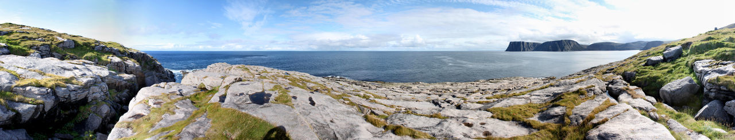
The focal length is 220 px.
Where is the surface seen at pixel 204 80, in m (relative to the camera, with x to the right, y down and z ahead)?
(-25.43, 1.70, 33.88)

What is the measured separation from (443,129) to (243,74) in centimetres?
4549

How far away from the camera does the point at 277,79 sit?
42281 mm

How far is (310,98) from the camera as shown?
25.3 m

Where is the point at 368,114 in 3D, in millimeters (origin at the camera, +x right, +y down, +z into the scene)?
(93, 4759, 23422)

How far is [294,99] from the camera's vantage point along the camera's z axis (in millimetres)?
23531

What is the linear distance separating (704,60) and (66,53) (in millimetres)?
93713

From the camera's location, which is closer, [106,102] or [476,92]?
[106,102]

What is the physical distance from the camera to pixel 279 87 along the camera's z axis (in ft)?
93.9

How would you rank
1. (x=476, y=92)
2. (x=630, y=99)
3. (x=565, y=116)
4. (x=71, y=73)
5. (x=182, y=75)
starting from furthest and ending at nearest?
1. (x=182, y=75)
2. (x=476, y=92)
3. (x=71, y=73)
4. (x=630, y=99)
5. (x=565, y=116)

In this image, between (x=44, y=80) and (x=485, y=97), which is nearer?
(x=44, y=80)

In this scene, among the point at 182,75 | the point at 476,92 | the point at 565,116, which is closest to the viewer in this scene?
the point at 565,116

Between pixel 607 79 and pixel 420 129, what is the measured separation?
3464cm

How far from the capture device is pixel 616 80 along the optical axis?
2912cm

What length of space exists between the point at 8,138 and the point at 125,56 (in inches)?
1627

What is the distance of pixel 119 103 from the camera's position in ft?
96.3

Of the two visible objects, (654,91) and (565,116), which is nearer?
(565,116)

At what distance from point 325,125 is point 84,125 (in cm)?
2691

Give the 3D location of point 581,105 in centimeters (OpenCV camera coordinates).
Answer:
(1925, 314, 1953)

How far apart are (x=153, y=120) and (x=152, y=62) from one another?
53.6m

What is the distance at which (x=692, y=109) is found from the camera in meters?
19.3

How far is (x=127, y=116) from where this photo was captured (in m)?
19.0

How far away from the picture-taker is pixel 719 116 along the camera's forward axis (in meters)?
16.8
